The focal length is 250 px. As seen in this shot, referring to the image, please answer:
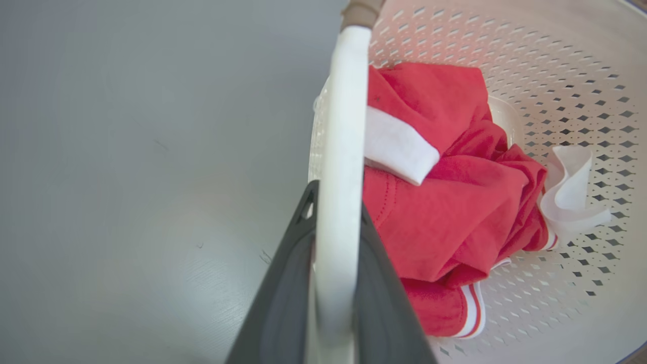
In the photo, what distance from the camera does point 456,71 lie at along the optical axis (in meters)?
0.18

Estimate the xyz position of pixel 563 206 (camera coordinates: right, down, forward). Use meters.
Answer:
(0.192, 0.027, 0.187)

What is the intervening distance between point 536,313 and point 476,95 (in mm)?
186

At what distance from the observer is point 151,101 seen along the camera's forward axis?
0.670 feet

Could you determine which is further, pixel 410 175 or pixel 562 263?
pixel 562 263

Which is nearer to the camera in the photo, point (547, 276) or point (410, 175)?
point (410, 175)

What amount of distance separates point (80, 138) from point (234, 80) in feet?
0.45

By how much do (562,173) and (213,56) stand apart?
1.021 feet

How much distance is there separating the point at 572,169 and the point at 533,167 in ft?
0.14

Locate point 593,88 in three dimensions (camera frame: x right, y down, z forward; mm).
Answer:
(229, -71, 193)

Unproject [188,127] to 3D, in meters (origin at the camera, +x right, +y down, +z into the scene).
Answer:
(-0.115, -0.039, 0.209)

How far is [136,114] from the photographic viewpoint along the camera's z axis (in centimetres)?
20.2

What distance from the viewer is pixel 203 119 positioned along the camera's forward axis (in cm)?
21.1

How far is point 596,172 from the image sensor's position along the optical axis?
0.19m

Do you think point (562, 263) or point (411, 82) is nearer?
point (411, 82)

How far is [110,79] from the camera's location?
7.87 inches

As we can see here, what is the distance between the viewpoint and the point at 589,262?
0.21 metres

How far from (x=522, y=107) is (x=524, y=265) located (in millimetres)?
155

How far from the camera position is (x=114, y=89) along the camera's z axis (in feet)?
0.66

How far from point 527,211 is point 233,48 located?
0.28 metres

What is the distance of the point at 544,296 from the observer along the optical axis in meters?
0.20
